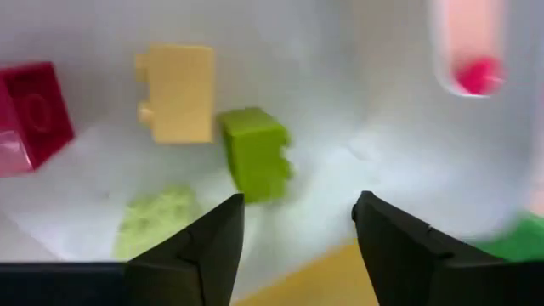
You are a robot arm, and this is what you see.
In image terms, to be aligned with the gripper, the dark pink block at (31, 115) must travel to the right.
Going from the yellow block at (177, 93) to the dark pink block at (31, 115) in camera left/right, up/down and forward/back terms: 0.049 m to the left, 0.007 m down and 0.001 m back.
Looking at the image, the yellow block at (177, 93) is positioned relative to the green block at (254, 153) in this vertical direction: up.
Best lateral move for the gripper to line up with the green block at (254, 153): left.
